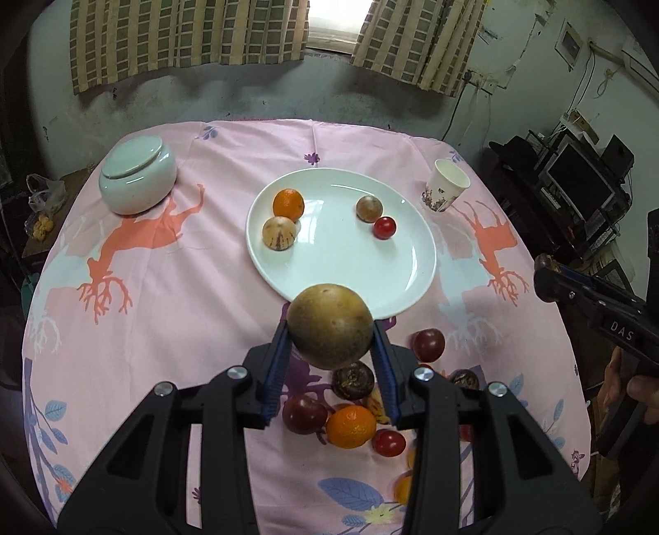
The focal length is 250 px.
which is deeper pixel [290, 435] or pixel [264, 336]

Pixel [264, 336], I'd say.

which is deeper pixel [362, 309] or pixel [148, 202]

Pixel [148, 202], I'd say.

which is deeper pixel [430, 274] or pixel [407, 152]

Pixel [407, 152], I'd say.

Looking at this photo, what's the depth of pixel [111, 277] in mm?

239 millimetres.

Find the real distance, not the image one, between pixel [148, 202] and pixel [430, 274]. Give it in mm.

Around 414 millimetres, point to point.

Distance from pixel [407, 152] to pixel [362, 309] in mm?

approx 520 millimetres

